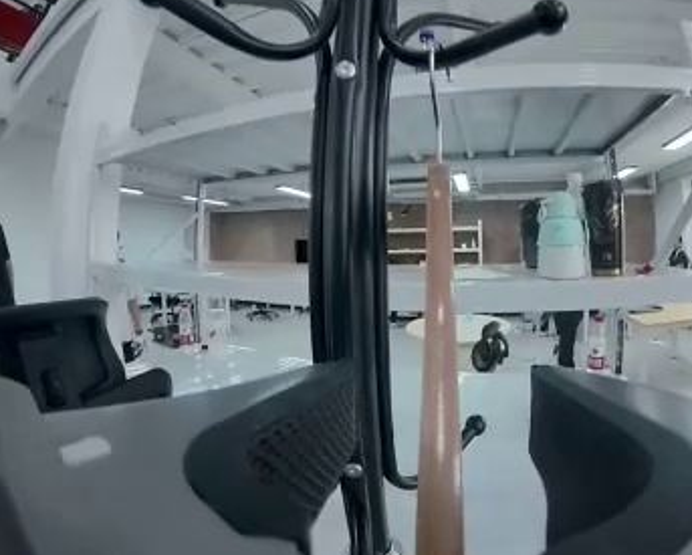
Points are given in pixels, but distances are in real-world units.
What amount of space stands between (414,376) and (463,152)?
85.7cm

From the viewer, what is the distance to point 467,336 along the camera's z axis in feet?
7.548

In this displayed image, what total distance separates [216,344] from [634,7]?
279.9 cm

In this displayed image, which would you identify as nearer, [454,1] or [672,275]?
[672,275]

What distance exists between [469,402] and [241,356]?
1018 mm

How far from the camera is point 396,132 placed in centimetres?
78.4

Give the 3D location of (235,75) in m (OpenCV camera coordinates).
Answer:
(-0.981, -1.527, 2.171)

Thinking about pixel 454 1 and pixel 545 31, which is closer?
pixel 545 31

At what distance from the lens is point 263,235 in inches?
210.39

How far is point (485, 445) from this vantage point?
664 millimetres

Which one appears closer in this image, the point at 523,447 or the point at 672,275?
the point at 672,275

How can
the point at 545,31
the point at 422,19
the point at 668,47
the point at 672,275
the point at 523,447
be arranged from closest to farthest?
the point at 545,31 → the point at 422,19 → the point at 672,275 → the point at 523,447 → the point at 668,47

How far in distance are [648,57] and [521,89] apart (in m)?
2.140

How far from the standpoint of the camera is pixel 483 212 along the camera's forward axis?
13.236ft

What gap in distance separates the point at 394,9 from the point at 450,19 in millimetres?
104

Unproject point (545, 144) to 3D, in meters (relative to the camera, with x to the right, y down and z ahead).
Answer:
(0.633, -0.429, 0.777)

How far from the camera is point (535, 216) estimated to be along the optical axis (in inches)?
25.61

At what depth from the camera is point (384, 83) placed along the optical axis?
0.167m

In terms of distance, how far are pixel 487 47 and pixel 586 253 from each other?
1.618 ft

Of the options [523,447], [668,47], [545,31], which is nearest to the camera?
[545,31]

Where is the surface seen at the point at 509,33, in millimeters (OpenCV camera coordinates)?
(81, -133, 115)

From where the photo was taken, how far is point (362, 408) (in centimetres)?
18.9

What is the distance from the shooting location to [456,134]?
30.43 inches
